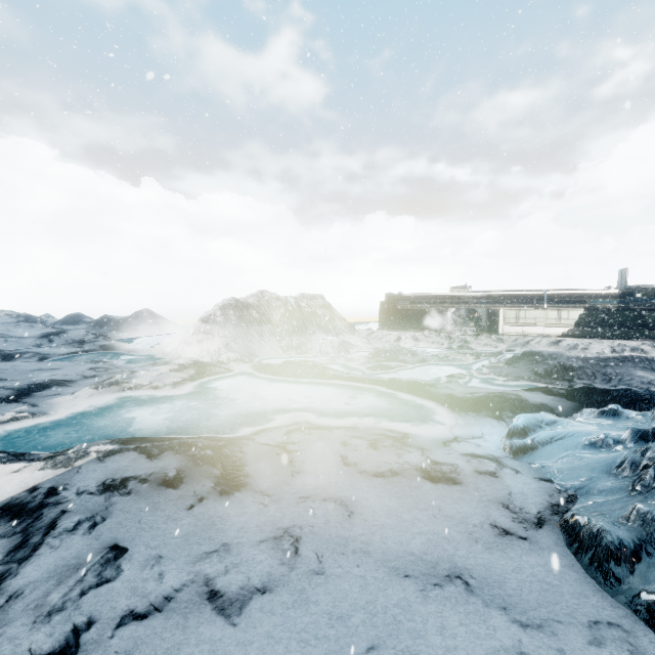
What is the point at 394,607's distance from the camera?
4.86 meters

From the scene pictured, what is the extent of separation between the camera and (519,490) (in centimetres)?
763

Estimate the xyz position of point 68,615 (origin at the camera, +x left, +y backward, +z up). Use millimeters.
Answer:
(3645, -4602, -4048)

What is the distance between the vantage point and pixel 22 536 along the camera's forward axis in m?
6.10

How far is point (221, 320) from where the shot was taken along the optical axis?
28516 mm

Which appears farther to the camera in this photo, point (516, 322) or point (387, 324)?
point (387, 324)

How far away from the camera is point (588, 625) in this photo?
462 cm

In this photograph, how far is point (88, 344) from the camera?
3344 cm

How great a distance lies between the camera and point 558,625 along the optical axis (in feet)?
15.1

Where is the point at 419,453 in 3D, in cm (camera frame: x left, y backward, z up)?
(-265, -946, -365)

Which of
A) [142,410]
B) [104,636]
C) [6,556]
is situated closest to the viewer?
[104,636]

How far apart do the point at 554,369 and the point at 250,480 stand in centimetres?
1849

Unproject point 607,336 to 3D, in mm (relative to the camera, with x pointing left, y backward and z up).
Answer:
(-26442, -30938, -822)

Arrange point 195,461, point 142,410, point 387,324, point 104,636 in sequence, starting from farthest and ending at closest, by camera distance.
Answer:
point 387,324 → point 142,410 → point 195,461 → point 104,636

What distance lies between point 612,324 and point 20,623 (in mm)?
40746

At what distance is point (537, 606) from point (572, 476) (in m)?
4.14

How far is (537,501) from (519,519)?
2.65 ft

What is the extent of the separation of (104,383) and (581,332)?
39652 mm

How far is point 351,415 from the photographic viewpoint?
1434 centimetres

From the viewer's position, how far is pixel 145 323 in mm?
51406

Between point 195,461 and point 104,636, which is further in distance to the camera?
point 195,461

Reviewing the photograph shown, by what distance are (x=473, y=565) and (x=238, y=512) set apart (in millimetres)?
4641

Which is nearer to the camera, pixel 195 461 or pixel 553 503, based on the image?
pixel 553 503
